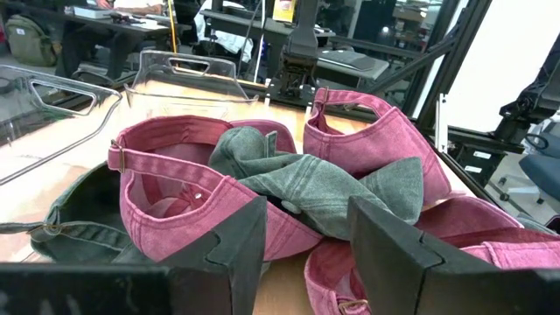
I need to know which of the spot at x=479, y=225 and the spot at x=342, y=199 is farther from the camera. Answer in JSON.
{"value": "spot at x=479, y=225"}

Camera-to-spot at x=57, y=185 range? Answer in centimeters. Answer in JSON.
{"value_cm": 32.7}

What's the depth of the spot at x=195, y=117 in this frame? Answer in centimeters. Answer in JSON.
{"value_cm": 29.8}

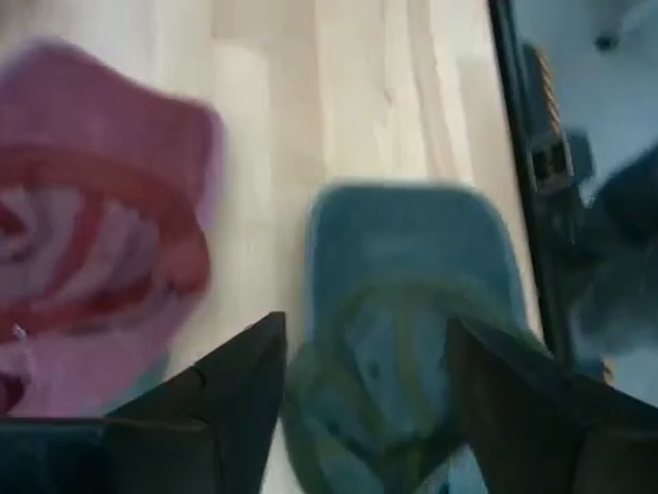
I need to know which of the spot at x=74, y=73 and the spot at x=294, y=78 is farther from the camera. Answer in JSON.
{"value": "spot at x=294, y=78"}

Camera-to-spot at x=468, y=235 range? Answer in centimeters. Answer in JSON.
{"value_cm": 37.1}

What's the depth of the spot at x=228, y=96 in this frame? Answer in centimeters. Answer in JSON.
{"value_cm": 38.1}

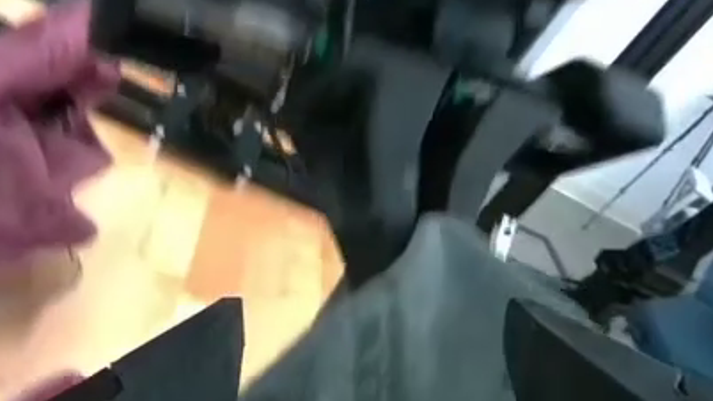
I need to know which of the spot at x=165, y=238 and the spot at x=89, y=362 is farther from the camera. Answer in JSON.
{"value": "spot at x=165, y=238"}

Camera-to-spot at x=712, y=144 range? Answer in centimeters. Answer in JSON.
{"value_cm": 340.7}

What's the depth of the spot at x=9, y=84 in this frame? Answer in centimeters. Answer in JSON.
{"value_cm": 31.9}

